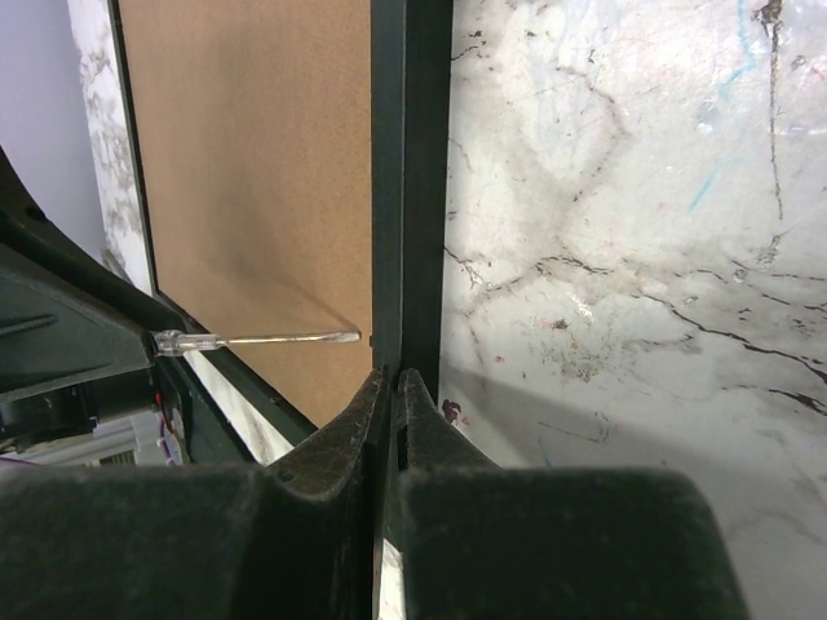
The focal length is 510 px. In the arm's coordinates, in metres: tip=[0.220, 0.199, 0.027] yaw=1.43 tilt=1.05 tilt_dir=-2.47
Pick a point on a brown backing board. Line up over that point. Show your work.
Brown backing board: at (251, 91)
Spot straight below the gripper: (438, 368)
Offset right in the image ≈ -0.099 m
Offset up in the image ≈ 0.095 m
Image right, in the arm's axes = (cos(yaw), sin(yaw)) = (cos(1.43), sin(1.43)) = (0.140, 0.990)
Image up, in the arm's axes = (-sin(yaw), cos(yaw)) = (-0.990, 0.140)
Move = offset right * image right + offset up * image up = -0.099 * (0.140, 0.990) + 0.095 * (-0.990, 0.140) = (-0.108, -0.085) m
New position = tip + move = (0.220, 0.199) + (-0.108, -0.085) = (0.112, 0.114) m
Distance to move = sqrt((-0.108)^2 + (-0.085)^2) = 0.137 m
Lined up to begin with (within 0.02 m)? 0.137 >= 0.02, so no
